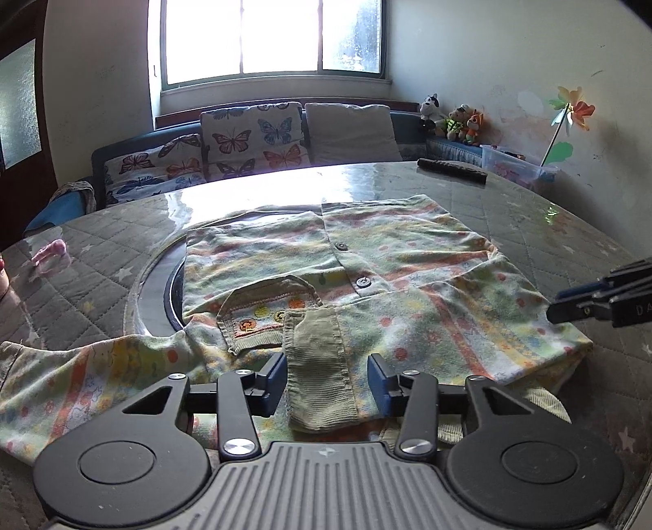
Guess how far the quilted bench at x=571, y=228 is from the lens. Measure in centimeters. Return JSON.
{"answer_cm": 41.0}

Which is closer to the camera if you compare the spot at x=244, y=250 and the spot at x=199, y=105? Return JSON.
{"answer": "spot at x=244, y=250"}

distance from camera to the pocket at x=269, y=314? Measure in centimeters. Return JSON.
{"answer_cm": 23.6}

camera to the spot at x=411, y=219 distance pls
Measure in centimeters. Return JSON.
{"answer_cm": 37.8}

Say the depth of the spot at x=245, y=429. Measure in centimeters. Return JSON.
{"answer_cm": 7.0}

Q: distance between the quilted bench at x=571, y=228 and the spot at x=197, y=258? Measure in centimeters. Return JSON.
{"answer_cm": 59.1}

